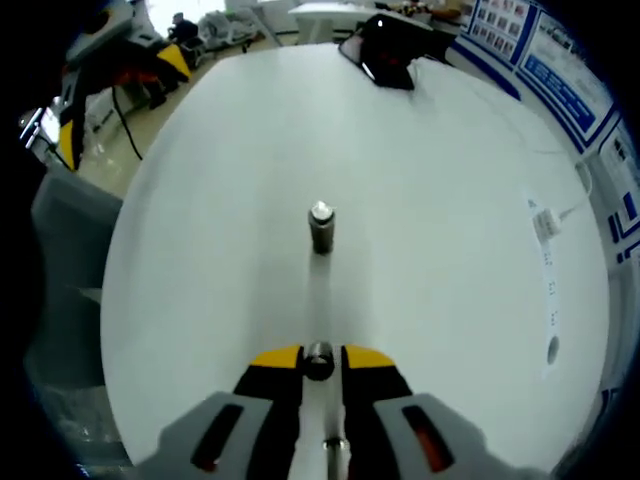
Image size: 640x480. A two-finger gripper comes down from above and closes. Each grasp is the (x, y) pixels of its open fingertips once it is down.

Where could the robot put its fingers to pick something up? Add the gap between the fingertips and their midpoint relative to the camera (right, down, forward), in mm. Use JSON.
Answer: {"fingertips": [[295, 235], [348, 233]], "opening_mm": 36, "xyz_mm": [-1, -9, 142]}

